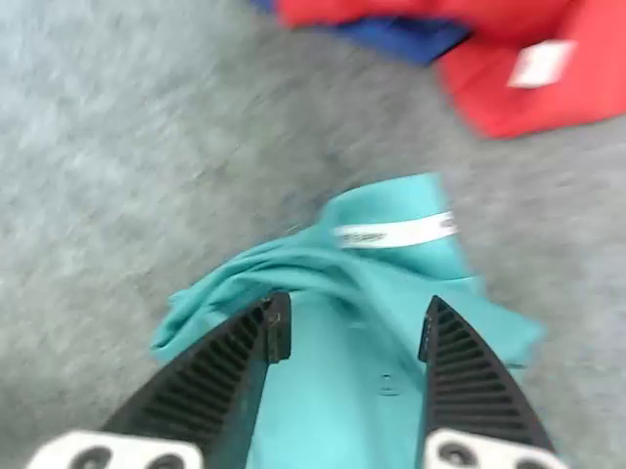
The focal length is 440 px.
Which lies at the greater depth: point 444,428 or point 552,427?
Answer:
Point 552,427
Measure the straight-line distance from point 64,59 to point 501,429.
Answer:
Approximately 0.225m
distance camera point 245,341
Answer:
Approximately 0.108m
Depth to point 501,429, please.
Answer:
Approximately 0.080m
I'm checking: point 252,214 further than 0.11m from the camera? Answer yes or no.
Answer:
Yes
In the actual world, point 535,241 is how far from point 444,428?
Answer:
Approximately 0.174m
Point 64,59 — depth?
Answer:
Approximately 0.205m
